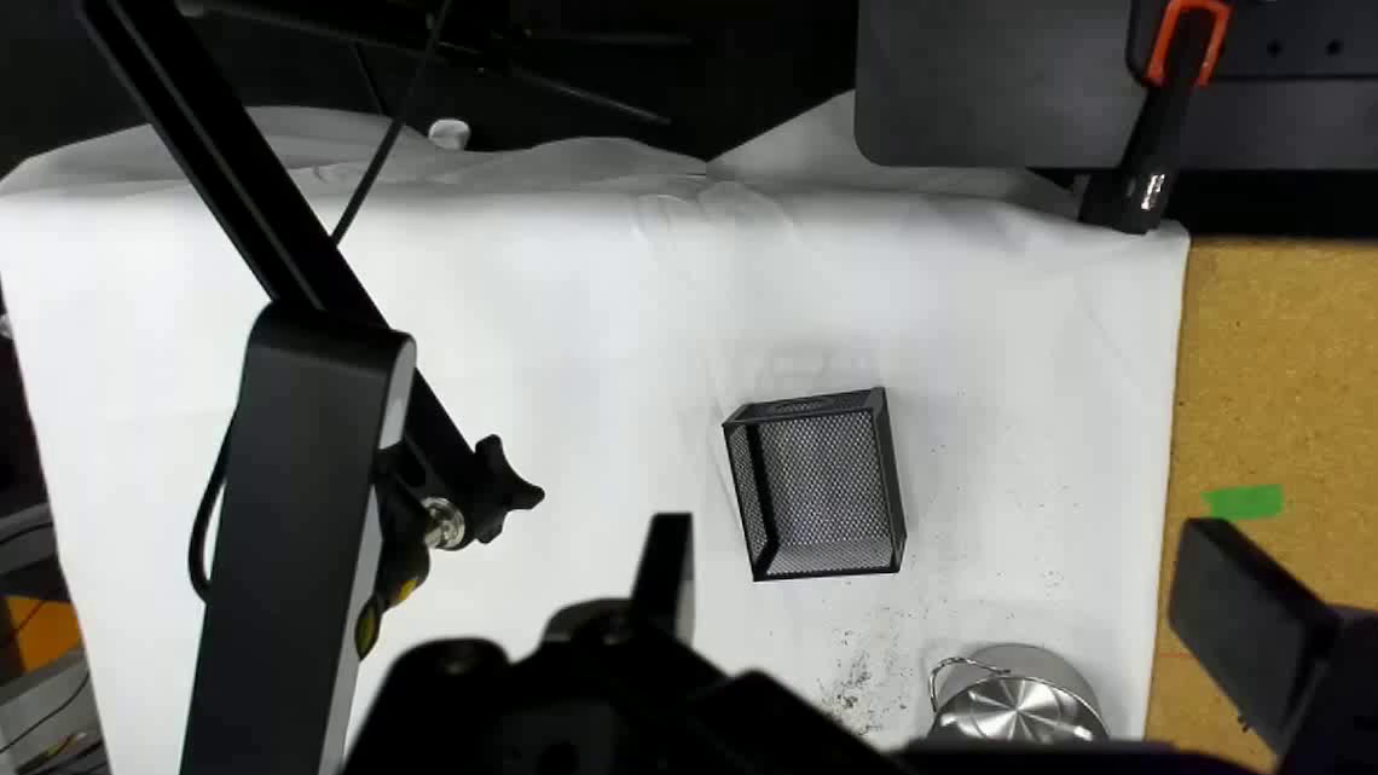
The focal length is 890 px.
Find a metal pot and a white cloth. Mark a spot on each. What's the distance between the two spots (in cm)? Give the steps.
Metal pot: pixel (1012, 693), depth: about 61.3 cm
White cloth: pixel (631, 288), depth: about 63.7 cm
Difference in the image plane: about 39.0 cm
Depth difference = 63.7 - 61.3 = 2.4 cm
Straight-line distance = sqrt(difference in the image plane^2 + depth difference^2) = sqrt(39.0^2 + 2.4^2) = 39.1 cm
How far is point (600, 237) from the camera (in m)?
0.632
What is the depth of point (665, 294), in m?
0.632
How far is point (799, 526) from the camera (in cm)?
65.2
